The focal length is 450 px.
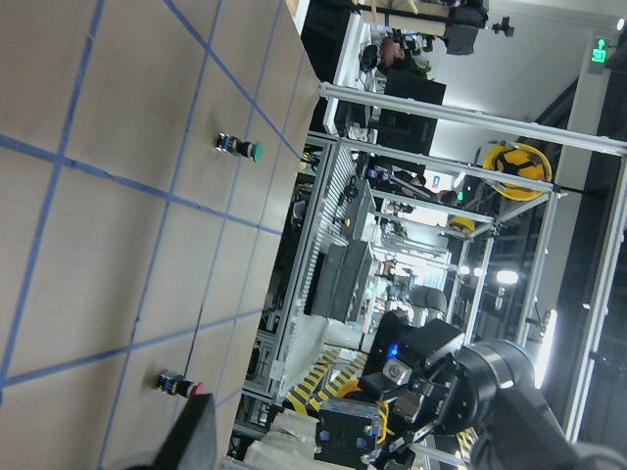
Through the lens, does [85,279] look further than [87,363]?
No

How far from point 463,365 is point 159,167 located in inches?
19.52

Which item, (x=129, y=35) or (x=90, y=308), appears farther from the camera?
(x=90, y=308)

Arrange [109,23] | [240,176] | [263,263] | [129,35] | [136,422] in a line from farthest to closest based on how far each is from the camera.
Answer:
[263,263], [240,176], [136,422], [129,35], [109,23]

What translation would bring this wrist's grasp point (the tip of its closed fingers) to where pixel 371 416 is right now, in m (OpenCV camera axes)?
(0.022, 0.057, 0.126)

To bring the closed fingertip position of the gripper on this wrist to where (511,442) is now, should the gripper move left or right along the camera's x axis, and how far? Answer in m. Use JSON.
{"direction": "right", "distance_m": 0.046}

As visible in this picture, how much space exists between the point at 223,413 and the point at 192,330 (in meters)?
0.472

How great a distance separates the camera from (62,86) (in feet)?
1.505

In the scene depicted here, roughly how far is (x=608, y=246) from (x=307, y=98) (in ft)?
3.081

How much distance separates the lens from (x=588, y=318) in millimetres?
1257

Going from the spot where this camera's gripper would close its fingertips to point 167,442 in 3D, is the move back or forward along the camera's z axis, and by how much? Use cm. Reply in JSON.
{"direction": "back", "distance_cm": 4.5}

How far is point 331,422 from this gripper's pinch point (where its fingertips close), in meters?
0.142

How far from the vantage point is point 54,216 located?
49.3 centimetres

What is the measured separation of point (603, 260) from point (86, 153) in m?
1.293

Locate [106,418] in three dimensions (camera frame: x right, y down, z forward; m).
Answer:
(-0.324, 0.283, 0.692)

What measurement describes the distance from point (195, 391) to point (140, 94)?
1.728 ft

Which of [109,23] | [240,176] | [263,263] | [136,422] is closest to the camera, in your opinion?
[109,23]

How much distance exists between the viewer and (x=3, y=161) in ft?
1.363

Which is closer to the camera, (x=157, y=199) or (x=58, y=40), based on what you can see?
(x=58, y=40)

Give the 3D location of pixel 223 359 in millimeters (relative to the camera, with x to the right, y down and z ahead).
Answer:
(-241, 322, 1162)

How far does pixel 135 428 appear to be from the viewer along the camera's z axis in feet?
2.599

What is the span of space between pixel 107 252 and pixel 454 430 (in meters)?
0.467

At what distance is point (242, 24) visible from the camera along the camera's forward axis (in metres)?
0.802

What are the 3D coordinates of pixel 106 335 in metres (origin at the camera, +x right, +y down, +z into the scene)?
(-0.298, 0.143, 0.639)

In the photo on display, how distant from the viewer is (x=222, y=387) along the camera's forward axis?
120.8 cm

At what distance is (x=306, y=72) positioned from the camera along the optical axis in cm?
123.0

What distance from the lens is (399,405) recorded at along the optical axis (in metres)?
0.354
